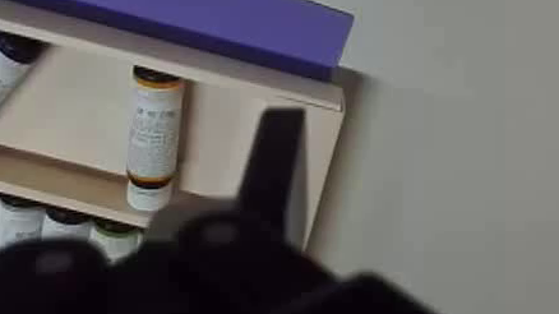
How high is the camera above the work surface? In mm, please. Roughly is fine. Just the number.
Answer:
427
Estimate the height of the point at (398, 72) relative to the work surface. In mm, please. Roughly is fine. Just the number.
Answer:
0
